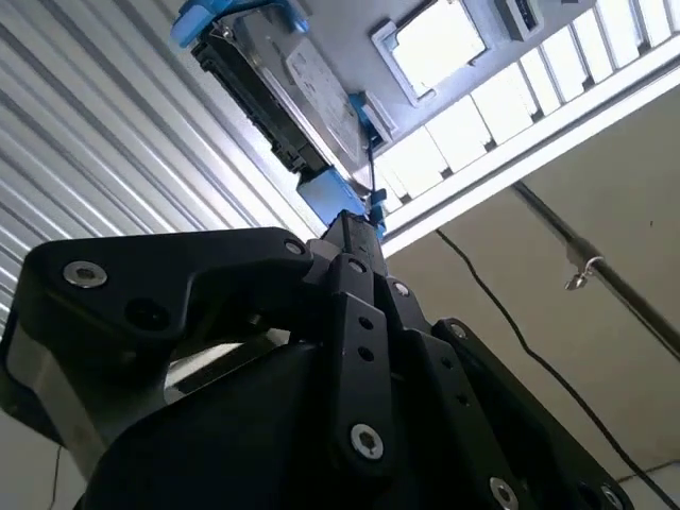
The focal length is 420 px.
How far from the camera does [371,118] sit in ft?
0.919

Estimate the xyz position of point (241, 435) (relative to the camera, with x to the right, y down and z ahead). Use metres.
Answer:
(-0.015, 0.026, 0.062)

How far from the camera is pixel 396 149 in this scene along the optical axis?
0.334 meters

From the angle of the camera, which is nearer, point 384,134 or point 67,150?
point 384,134

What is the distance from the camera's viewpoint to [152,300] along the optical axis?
70 millimetres

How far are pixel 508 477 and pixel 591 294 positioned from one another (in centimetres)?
159.1

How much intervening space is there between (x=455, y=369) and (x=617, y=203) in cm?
143.5

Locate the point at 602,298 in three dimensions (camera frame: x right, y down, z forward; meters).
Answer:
(0.897, 0.135, 1.422)

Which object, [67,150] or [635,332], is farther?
[635,332]

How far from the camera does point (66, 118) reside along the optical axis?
31.6 cm

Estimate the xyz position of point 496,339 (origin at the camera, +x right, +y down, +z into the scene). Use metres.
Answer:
(0.586, 0.304, 1.568)

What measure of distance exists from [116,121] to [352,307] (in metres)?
0.308

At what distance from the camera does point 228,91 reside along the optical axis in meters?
0.167

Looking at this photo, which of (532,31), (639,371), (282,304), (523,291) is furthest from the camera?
(639,371)

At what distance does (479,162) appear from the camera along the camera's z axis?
34.1 cm

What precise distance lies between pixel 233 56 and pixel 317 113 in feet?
0.154

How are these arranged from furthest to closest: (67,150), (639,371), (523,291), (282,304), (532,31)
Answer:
1. (639,371)
2. (523,291)
3. (67,150)
4. (532,31)
5. (282,304)

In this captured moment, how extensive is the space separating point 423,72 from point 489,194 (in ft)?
0.402

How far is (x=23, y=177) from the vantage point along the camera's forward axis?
34.1cm

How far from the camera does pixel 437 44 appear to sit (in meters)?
0.274

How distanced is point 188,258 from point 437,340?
57 millimetres

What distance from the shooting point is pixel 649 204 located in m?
1.253
